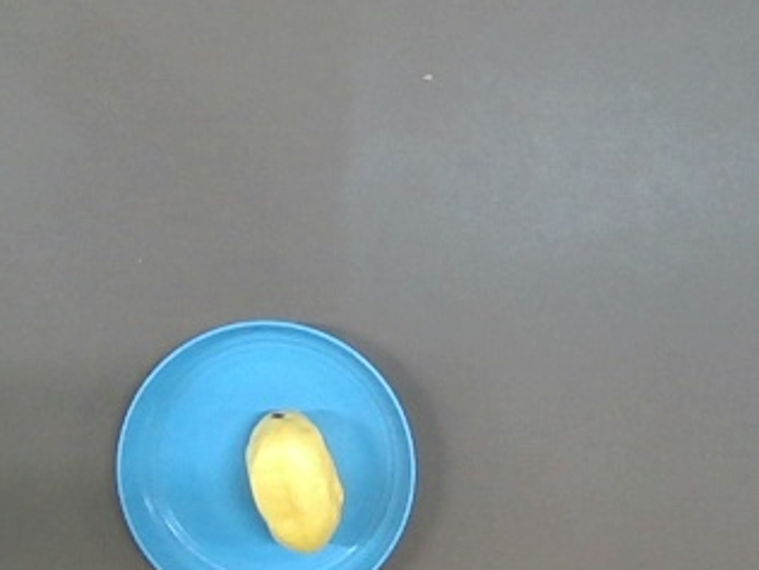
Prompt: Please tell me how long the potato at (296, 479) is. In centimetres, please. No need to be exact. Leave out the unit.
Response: 9

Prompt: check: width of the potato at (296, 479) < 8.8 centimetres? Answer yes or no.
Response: Yes.

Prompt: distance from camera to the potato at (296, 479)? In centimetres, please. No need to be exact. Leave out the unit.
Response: 57

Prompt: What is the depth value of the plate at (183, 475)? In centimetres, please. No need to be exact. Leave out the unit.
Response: 63

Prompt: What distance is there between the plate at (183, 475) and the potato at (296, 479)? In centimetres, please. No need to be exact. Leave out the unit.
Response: 10

